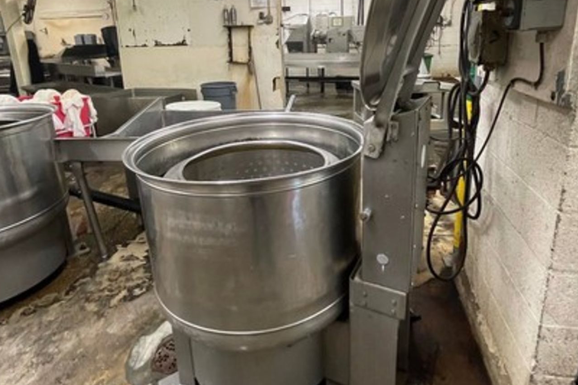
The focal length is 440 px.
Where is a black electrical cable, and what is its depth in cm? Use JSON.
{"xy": [464, 149], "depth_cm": 161.7}
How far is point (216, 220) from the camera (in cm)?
114.2
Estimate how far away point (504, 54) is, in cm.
143.3
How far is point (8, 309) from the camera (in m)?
1.955
